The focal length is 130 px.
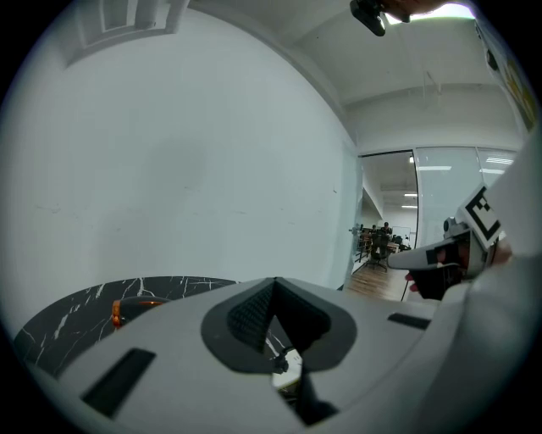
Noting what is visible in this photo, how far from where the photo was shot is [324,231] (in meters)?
1.173

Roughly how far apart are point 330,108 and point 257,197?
1.622 metres

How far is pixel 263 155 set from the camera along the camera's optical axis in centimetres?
68.5

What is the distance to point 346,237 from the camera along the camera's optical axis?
1.576 metres

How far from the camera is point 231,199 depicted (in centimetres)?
58.3

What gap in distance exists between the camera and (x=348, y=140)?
1596 mm

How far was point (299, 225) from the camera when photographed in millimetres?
921

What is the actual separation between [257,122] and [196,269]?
82.2cm

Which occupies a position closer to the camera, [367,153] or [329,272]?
[329,272]

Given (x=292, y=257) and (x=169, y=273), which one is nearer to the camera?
(x=169, y=273)

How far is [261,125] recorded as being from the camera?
65.6 cm

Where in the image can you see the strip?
[288, 366]

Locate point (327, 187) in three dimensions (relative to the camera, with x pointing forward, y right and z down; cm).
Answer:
(116.0, 53.2, -28.2)

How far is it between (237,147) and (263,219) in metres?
0.403

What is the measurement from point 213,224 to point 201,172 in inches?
9.02

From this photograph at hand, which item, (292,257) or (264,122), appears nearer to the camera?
(264,122)

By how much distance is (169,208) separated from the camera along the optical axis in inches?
16.28

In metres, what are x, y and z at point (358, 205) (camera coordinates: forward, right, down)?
(1.776, 1.354, -0.179)
